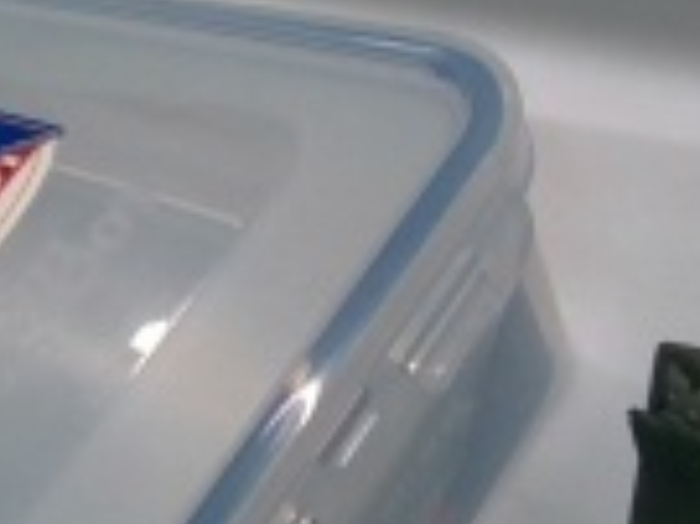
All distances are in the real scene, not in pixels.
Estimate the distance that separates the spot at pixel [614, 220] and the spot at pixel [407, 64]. 0.077 m.
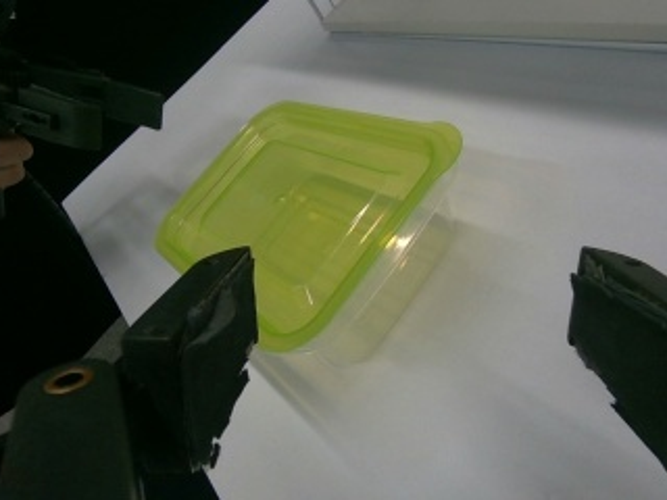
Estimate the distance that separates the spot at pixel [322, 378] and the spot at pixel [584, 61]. 0.210 m.
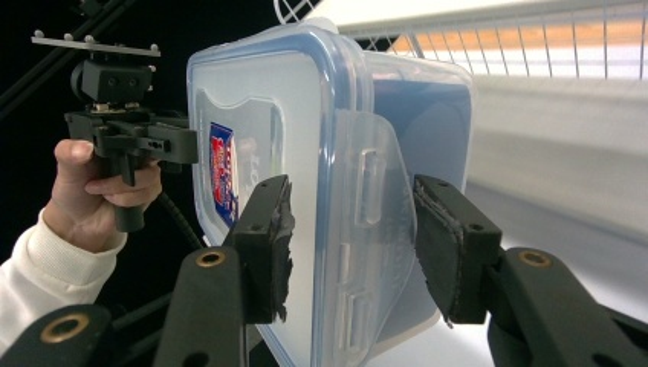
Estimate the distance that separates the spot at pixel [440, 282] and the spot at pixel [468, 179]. 0.310 m.
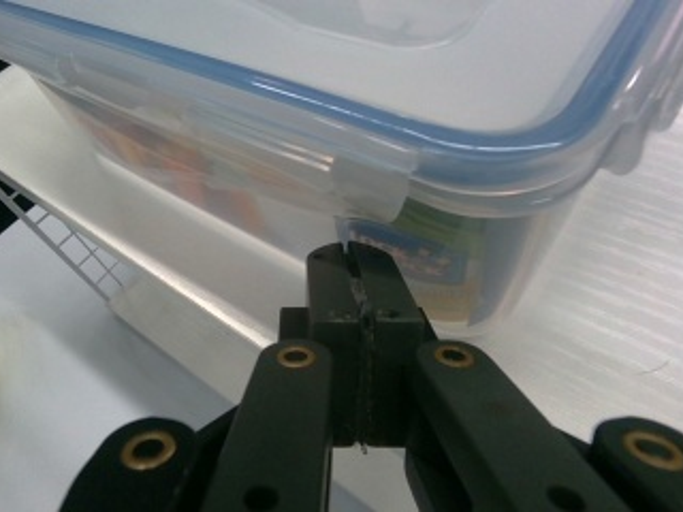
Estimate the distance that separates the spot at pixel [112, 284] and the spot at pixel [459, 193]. 0.400 m.
